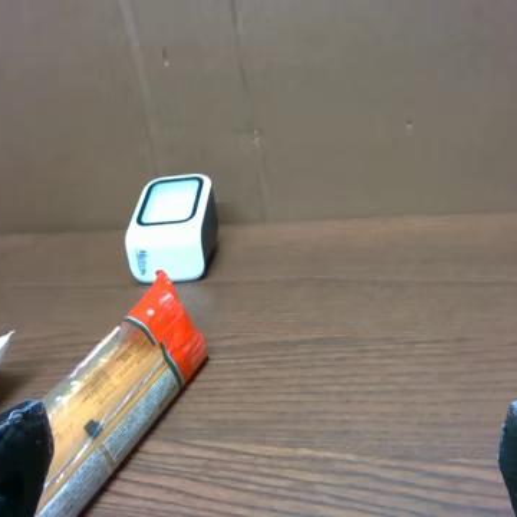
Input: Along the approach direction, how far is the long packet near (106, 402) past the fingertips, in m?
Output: 0.159 m
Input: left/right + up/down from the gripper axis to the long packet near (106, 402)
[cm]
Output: 10.7 cm left and 13.7 cm down
